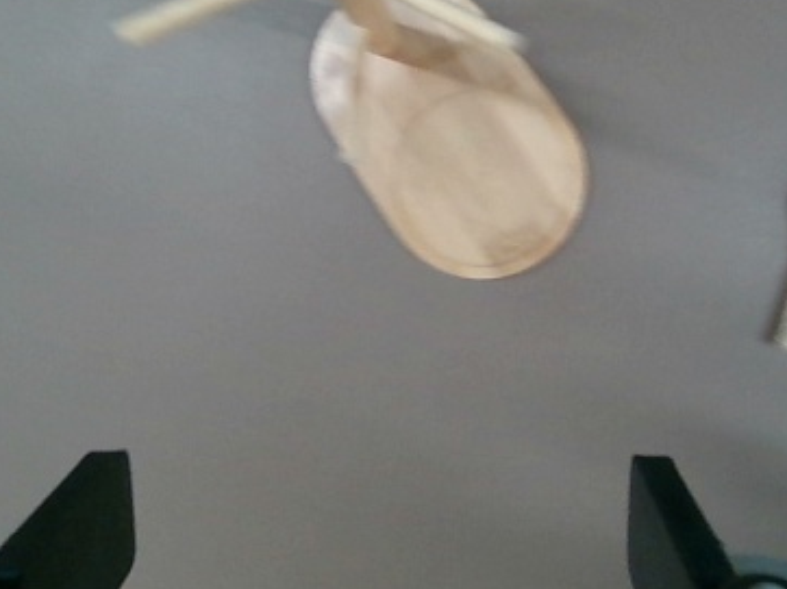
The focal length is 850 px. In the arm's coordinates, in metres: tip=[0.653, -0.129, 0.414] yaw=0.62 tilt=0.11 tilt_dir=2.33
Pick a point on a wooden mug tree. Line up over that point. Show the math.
Wooden mug tree: pixel (457, 142)
Spot straight below the gripper: (430, 290)
Gap right in the picture ≈ 0.020 m
Gap up in the picture ≈ 0.101 m
Picture right, in the arm's axes = (cos(yaw), sin(yaw)) = (cos(0.62), sin(0.62)) = (0.814, 0.581)
Picture up, in the arm's axes = (-sin(yaw), cos(yaw)) = (-0.581, 0.814)
Move = gap right × picture right + gap up × picture up = 0.020 × (0.814, 0.581) + 0.101 × (-0.581, 0.814) = (-0.042, 0.094) m
Goal = tip + move = (0.653, -0.129) + (-0.042, 0.094) = (0.611, -0.035) m
Length of the move = √((-0.042)² + 0.094²) = 0.103 m
Lined up already (within 0.02 m)? 0.103 ≥ 0.02, so no
